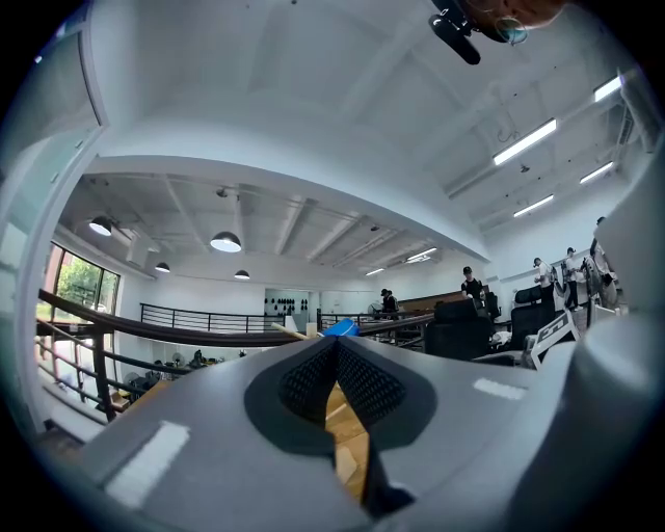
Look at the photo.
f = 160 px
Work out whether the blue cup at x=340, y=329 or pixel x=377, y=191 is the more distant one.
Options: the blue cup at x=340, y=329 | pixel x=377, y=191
pixel x=377, y=191
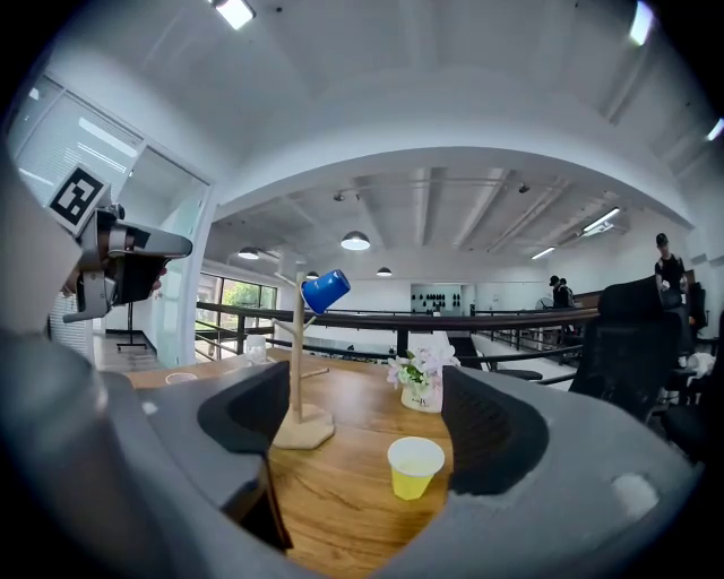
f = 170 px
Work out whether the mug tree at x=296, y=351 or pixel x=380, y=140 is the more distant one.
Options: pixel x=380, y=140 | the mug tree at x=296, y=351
pixel x=380, y=140
